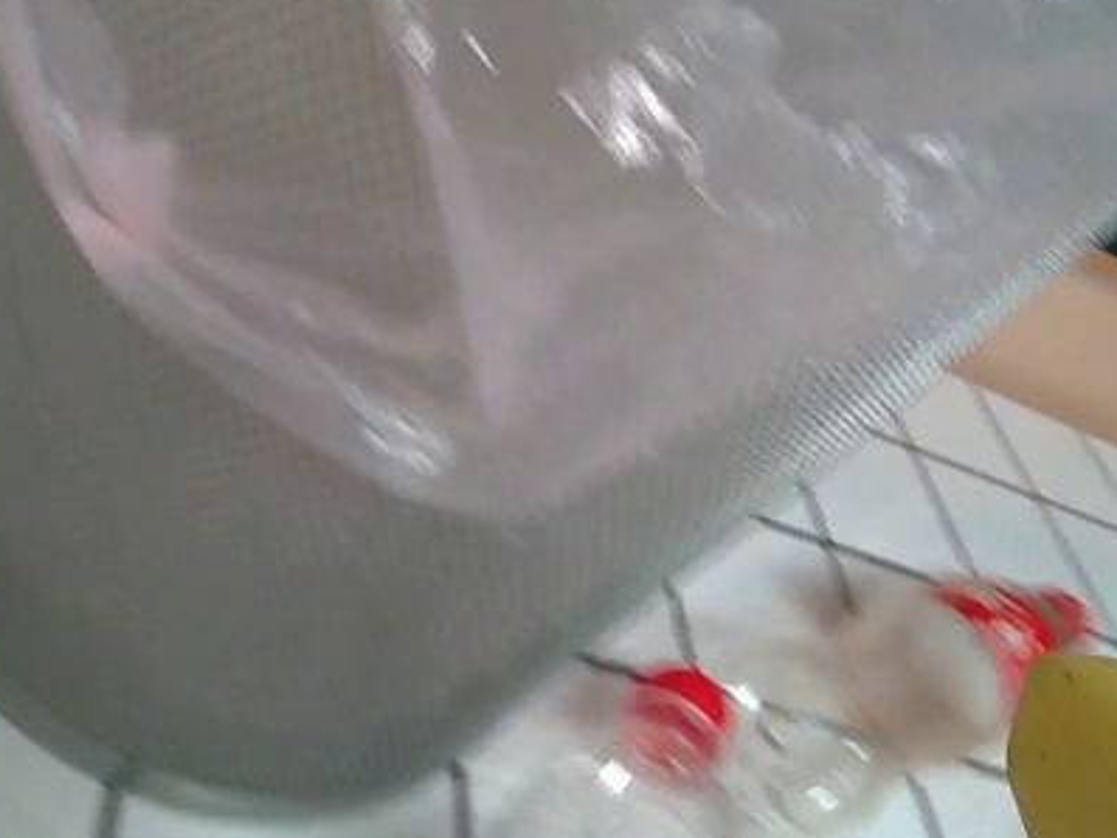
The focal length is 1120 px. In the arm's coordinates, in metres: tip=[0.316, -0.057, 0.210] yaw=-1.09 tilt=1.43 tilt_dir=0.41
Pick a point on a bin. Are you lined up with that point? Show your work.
Bin: at (119, 465)
Going straight down, the gripper lands: below the picture
Offset right in the picture: about -0.025 m
Offset up in the picture: about 0.107 m
Picture right, in the arm's axes = (cos(yaw), sin(yaw)) = (cos(-1.09), sin(-1.09)) = (0.462, -0.887)
Picture up, in the arm's axes = (-sin(yaw), cos(yaw)) = (0.887, 0.462)
Move = offset right * picture right + offset up * picture up = -0.025 * (0.462, -0.887) + 0.107 * (0.887, 0.462) = (0.083, 0.072) m
Target = tip + move = (0.316, -0.057) + (0.083, 0.072) = (0.399, 0.015) m
Length of the move = sqrt(0.083^2 + 0.072^2) = 0.110 m
Lined up (within 0.02 m)? 0.110 >= 0.02, so no
